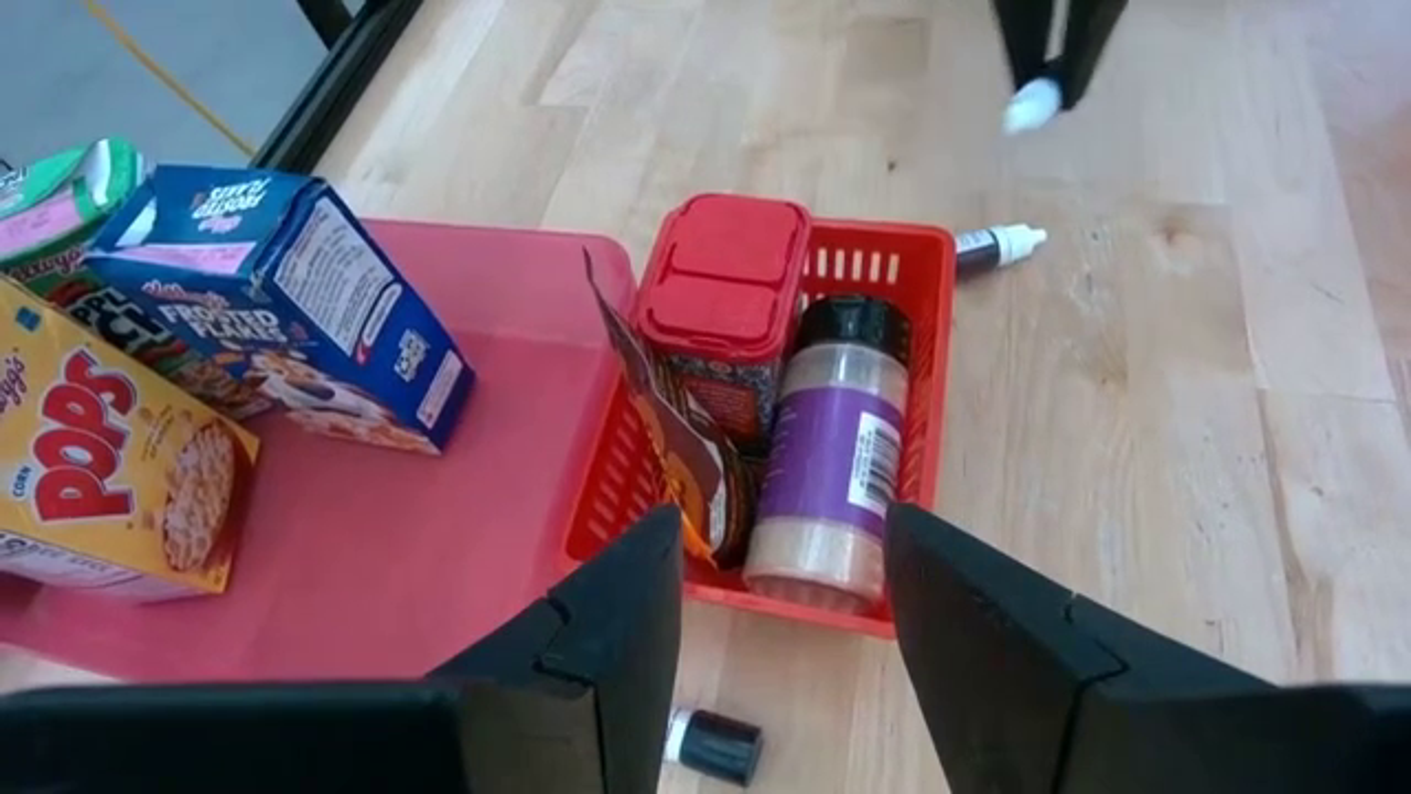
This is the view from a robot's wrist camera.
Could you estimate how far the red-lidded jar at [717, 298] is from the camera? 0.230 m
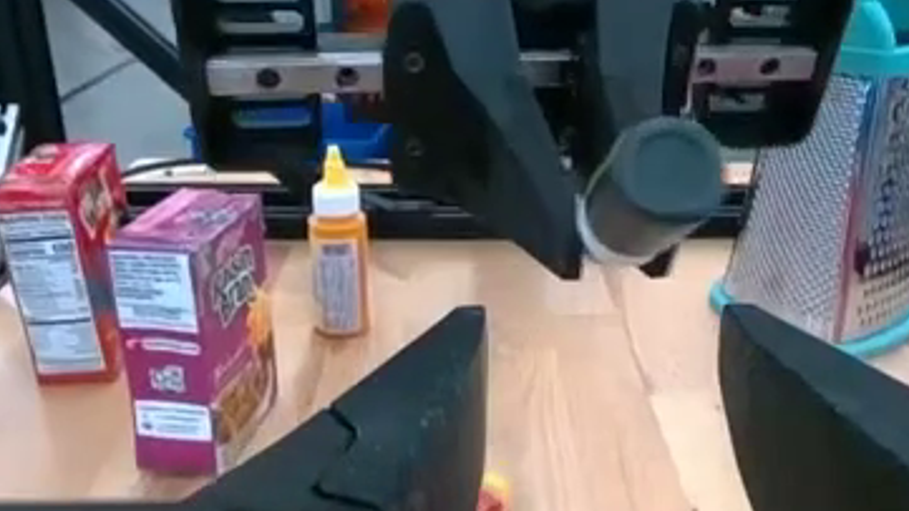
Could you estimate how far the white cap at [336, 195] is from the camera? 0.484 m
